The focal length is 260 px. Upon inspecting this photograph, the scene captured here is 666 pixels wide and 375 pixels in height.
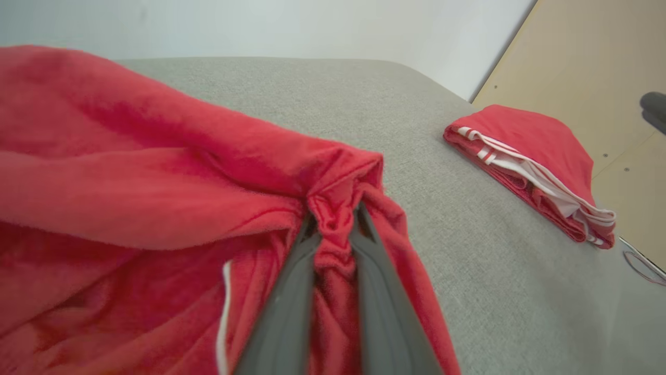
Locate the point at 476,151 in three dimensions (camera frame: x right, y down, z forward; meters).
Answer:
(0.145, -0.028, 0.250)

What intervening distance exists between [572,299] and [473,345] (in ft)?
0.383

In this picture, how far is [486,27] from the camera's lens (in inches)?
32.93

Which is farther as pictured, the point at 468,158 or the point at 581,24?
the point at 581,24

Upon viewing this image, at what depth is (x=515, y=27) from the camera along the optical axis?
3.067 feet

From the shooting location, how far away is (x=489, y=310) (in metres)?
0.153

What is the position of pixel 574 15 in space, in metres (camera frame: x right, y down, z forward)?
(0.792, -0.532, 0.767)

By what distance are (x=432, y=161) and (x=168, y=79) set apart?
10.08 inches

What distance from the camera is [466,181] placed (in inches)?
9.55

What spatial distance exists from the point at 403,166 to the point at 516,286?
0.121 m

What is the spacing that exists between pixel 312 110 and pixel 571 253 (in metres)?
0.274

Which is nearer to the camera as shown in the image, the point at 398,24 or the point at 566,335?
the point at 566,335

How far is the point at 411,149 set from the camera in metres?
0.255

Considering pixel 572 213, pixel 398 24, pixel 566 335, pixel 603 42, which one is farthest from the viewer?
pixel 603 42

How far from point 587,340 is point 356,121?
0.249 m

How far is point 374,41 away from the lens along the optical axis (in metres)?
0.605

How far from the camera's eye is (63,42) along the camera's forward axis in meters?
0.301

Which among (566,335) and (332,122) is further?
(332,122)

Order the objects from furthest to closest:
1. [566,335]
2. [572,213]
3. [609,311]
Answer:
[572,213]
[609,311]
[566,335]

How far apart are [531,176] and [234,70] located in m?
0.319

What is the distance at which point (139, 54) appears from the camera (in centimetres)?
36.1

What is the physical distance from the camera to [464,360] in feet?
0.414

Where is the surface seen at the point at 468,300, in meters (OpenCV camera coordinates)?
(0.084, 0.074, 0.152)
